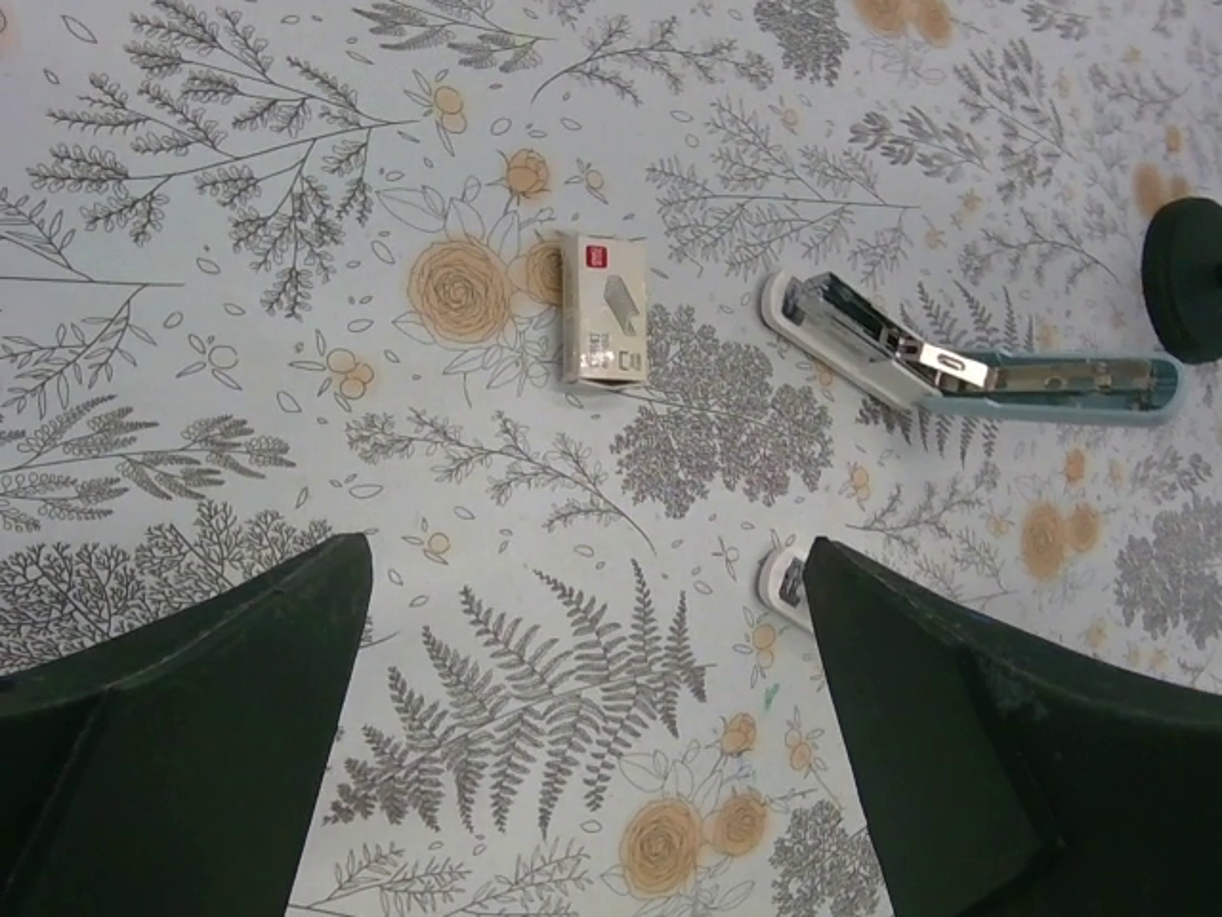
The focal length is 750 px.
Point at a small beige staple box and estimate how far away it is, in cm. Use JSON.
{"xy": [604, 268], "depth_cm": 28.4}
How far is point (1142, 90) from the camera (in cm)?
50.3
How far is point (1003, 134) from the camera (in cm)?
43.1
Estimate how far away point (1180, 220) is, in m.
0.495
